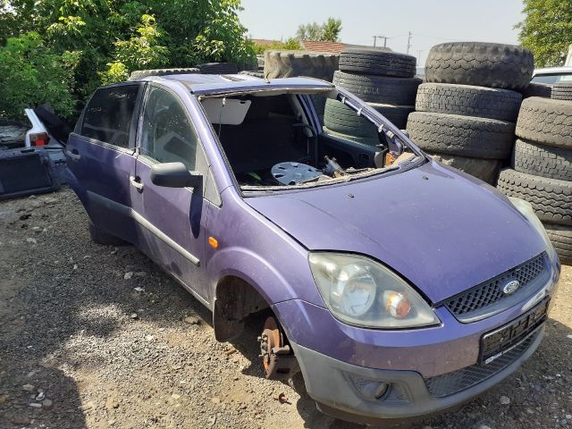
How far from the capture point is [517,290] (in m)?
2.06

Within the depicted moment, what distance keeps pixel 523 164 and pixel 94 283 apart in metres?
3.91

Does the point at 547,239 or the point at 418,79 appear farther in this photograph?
the point at 418,79

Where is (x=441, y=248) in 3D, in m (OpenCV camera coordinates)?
(0.70, 0.16, 2.05)

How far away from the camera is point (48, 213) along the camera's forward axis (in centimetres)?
512

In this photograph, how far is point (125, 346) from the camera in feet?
9.37

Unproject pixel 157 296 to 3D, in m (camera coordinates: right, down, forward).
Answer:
(-0.99, 0.63, 3.47)

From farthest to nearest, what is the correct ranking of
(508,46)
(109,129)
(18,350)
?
(508,46) > (109,129) > (18,350)

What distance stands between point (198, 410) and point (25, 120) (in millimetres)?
6190

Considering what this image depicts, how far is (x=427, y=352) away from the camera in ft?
5.86

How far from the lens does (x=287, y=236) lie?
2.05 m

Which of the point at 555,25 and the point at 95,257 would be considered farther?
the point at 555,25

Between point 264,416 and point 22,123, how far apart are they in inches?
245

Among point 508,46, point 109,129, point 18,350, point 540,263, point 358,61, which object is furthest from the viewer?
point 358,61

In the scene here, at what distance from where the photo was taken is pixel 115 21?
8562mm

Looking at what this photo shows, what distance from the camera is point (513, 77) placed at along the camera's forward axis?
459cm

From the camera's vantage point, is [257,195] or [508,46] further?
[508,46]

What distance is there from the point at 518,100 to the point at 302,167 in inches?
101

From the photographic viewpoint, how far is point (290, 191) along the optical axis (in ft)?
8.07

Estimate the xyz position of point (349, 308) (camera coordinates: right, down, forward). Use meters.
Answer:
(0.26, 0.39, 1.85)

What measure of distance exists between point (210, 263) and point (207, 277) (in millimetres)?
114

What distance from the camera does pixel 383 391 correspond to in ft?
6.08

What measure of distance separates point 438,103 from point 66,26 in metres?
6.92
